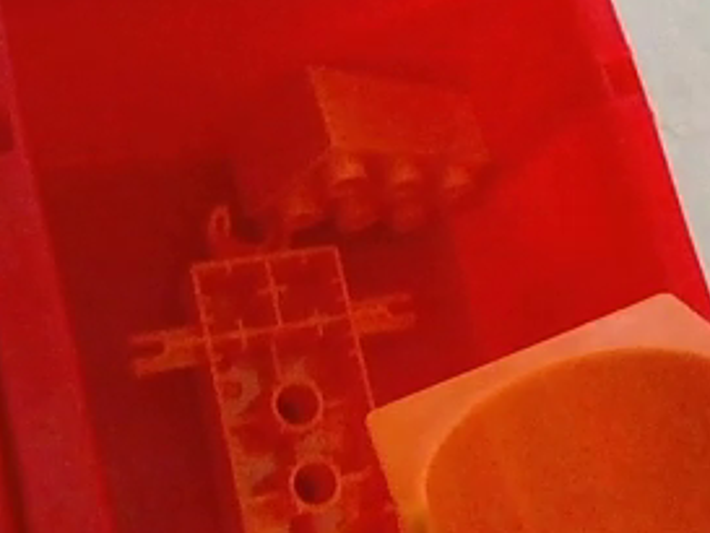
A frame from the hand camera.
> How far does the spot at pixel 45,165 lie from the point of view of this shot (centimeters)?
Around 21 cm.
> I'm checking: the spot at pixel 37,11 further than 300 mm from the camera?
No
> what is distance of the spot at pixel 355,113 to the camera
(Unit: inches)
I'd say 8 in.
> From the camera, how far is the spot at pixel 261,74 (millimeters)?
I'd estimate 200 mm.
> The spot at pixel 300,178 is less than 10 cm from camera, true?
No
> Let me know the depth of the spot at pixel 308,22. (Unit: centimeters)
About 19 cm from the camera.
